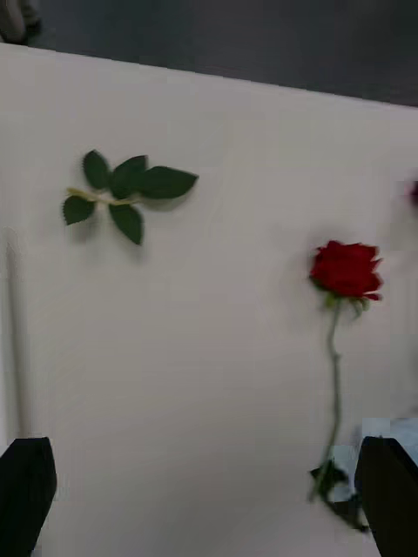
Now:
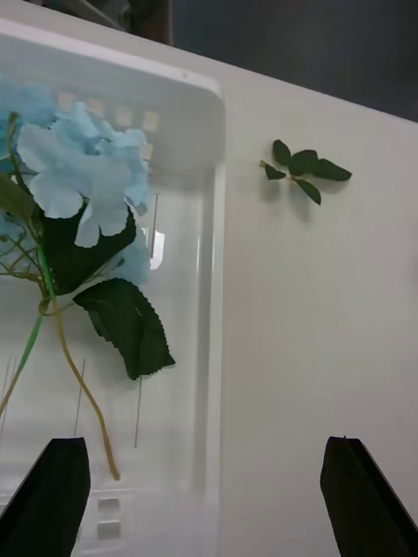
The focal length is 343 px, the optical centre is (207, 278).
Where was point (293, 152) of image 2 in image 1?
[114, 165]
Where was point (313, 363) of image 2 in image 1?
[156, 431]
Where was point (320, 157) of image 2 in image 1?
[151, 164]
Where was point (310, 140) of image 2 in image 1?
[139, 142]
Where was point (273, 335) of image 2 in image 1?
[103, 413]
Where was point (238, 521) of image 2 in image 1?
out of view
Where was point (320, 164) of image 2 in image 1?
[151, 175]
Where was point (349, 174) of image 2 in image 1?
[194, 178]
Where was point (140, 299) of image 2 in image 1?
out of view
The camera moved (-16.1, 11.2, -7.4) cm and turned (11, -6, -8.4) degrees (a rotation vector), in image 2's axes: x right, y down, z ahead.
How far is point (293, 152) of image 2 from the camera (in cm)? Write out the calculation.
Match in image 1: (114, 165)
Lens distortion: small
Without the rotation = (114, 165) rotated by (-11, 6, 8.4) degrees = (166, 227)
Shift in x = 166 − 293 = -127 px
Pixels from centre = 166 − 207 = -41 px
Depth = (focal length × move right − pixels from centre × move ahead) ÷ shift = (343 × (-16.1) − (-41) × (-7.4)) ÷ (-127) = (-5522.3 − 303.4) ÷ (-127) = -5825.7 ÷ (-127) = 45.9 cm
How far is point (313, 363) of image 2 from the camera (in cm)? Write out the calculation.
Match in image 1: (156, 431)
Lens distortion: small
Without the rotation = (156, 431) rotated by (-11, 6, 8.4) degrees = (160, 507)
Shift in x = 160 − 313 = -153 px
Pixels from centre = 160 − 207 = -47 px
Depth = (focal length × move right − pixels from centre × move ahead) ÷ shift = (343 × (-16.1) − (-47) × (-7.4)) ÷ (-153) = (-5522.3 − 347.8) ÷ (-153) = -5870.1 ÷ (-153) = 38.4 cm
